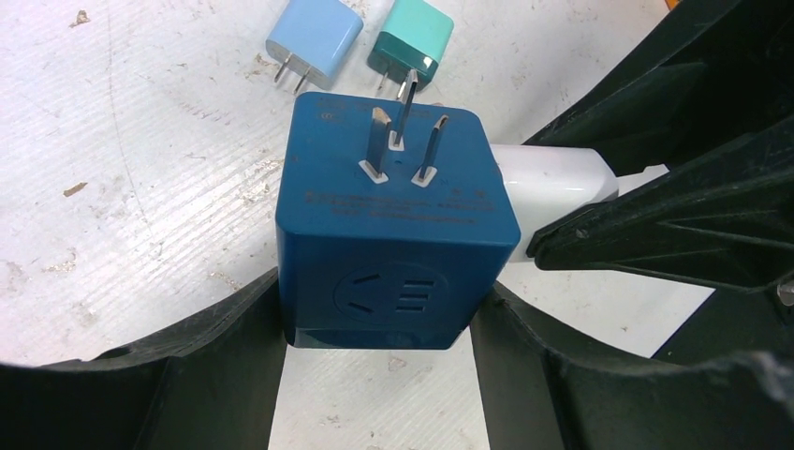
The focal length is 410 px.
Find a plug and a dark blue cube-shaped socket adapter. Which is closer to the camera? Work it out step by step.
Plug: pixel (318, 27), depth ≈ 22.8 cm
Dark blue cube-shaped socket adapter: pixel (398, 225), depth ≈ 9.5 cm
Comparison: 9.5 < 22.8
Closer to the camera: dark blue cube-shaped socket adapter
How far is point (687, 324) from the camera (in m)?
0.348
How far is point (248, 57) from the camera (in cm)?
24.3
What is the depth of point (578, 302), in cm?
31.5
